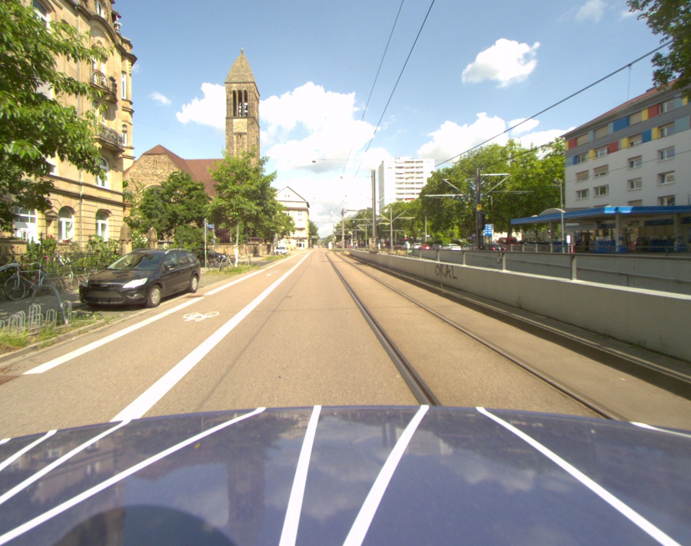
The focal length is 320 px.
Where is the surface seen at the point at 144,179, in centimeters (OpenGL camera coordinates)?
(-3687, 1700, -5343)

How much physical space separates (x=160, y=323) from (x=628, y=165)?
57.9m

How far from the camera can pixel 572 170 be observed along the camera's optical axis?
5358 cm

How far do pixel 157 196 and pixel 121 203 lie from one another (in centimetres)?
2124

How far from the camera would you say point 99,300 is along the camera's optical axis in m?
7.12

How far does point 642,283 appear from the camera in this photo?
13.0m

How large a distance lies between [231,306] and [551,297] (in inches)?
295

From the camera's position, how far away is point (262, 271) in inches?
798

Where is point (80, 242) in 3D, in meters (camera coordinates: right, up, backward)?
(-16.17, 1.82, -17.76)

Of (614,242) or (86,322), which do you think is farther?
(614,242)

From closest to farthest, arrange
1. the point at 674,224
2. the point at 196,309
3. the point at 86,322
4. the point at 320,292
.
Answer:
the point at 86,322 → the point at 196,309 → the point at 320,292 → the point at 674,224

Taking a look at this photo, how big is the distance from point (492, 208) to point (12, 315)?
7599cm

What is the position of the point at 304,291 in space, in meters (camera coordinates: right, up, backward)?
(-1.59, -0.65, -11.55)

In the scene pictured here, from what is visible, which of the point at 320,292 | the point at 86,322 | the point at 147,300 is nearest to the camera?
the point at 86,322

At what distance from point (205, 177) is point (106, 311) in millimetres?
61843

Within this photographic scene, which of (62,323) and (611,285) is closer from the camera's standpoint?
(62,323)

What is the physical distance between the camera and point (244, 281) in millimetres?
15124

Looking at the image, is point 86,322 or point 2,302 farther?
point 2,302

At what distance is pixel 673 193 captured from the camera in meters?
39.6

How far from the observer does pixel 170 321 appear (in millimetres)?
7213

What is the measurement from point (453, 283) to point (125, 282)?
30.0 ft

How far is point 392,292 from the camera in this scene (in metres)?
11.3

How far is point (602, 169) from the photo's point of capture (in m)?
48.5
